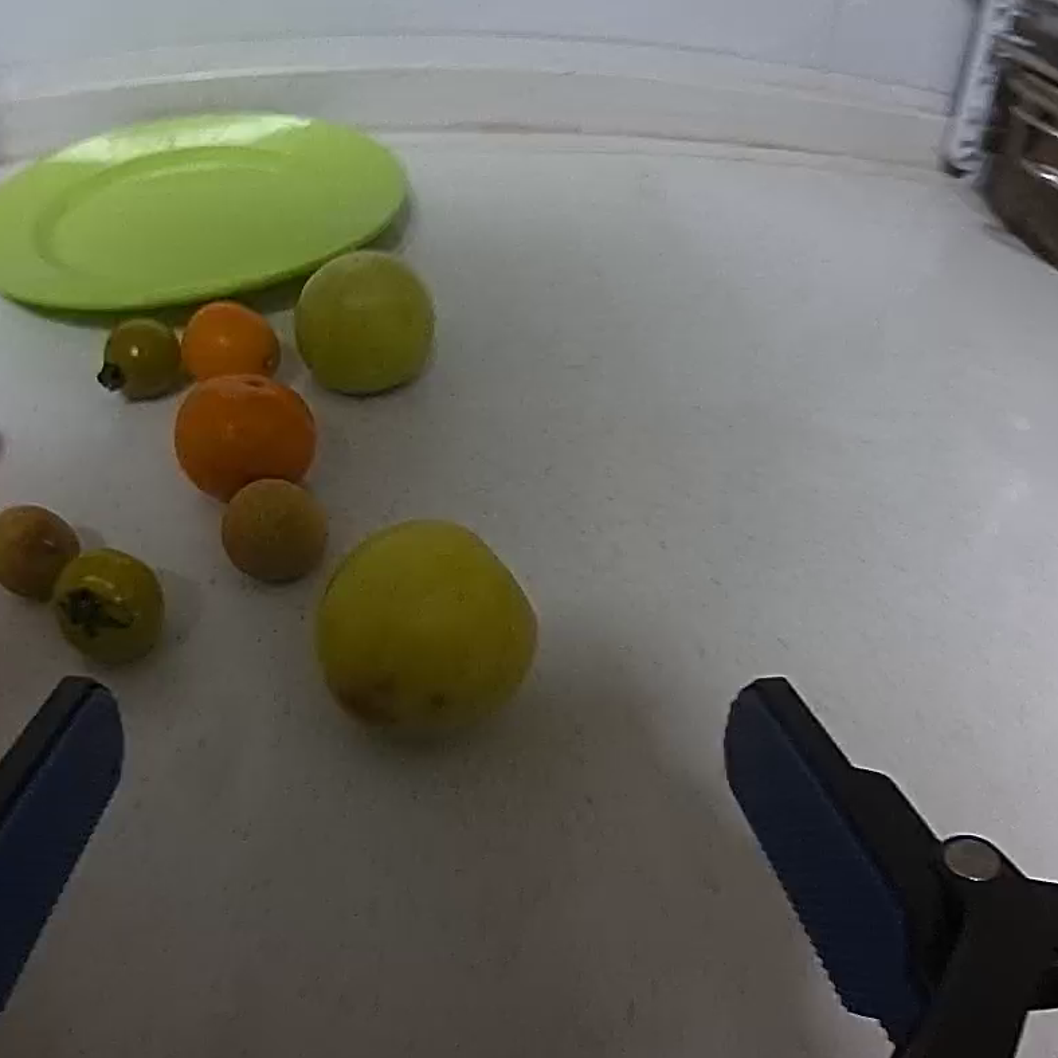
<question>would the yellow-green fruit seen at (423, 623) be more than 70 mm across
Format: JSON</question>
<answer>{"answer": false}</answer>
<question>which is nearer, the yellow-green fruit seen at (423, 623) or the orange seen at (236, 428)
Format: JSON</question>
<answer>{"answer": "yellow-green fruit"}</answer>
